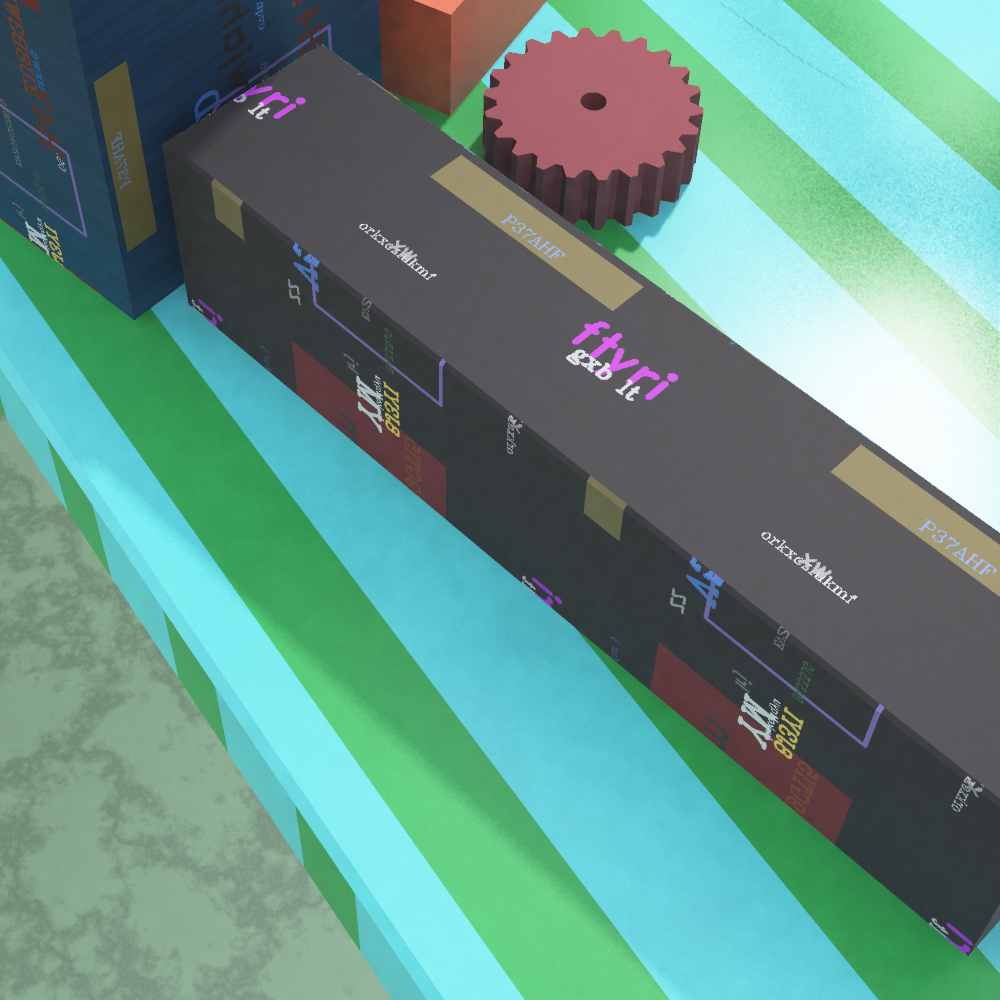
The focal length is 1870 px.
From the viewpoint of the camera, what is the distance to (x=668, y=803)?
32.6cm

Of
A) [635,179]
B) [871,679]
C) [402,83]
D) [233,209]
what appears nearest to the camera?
[871,679]

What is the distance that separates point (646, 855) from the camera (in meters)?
0.32

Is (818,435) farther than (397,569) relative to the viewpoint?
No

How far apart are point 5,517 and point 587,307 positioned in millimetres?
1191

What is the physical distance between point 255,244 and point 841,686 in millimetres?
138

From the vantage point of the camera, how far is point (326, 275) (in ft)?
1.09

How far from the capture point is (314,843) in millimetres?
327

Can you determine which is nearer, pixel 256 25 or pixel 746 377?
pixel 746 377

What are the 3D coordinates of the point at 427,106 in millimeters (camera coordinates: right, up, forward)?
(-16, 90, 425)

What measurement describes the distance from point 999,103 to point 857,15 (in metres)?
0.04

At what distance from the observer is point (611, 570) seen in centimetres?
32.1

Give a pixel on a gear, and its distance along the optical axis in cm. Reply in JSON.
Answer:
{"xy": [593, 126], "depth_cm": 40.1}

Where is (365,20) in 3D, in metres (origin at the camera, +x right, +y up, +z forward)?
(-0.028, 0.100, 0.388)

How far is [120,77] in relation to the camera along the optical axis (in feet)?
1.11

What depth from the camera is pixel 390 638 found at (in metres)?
0.34

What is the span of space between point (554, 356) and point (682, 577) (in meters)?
0.05

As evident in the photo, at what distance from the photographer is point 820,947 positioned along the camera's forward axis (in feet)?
1.02
